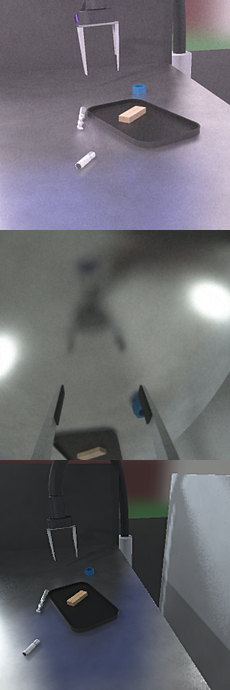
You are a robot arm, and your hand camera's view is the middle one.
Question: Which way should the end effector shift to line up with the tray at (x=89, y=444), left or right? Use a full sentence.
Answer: To grasp the tray at (x=89, y=444), the jaws have to slide left.

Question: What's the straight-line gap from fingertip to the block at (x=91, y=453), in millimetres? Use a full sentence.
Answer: From the fingertips, the distance to the block at (x=91, y=453) comes to 243 millimetres.

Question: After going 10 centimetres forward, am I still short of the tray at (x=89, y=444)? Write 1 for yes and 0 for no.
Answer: 0

